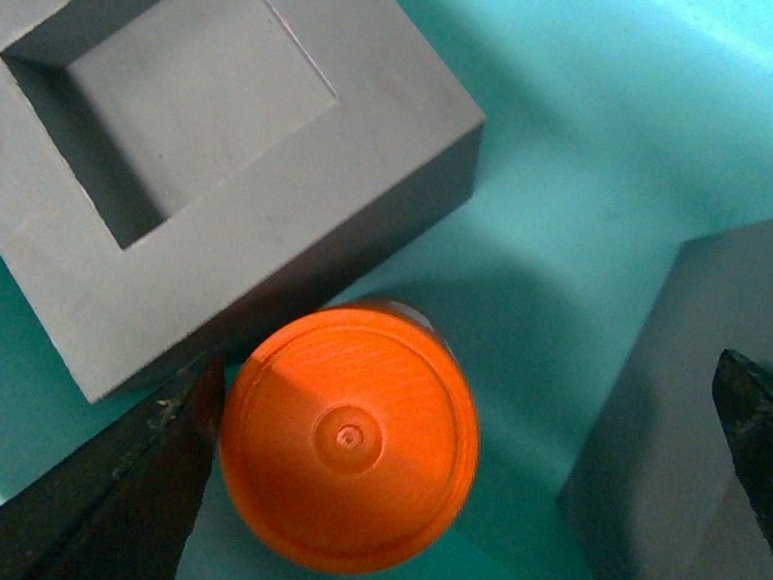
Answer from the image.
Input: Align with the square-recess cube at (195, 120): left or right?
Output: left
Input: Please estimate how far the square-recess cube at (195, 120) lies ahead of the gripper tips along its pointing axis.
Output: 4.6 cm
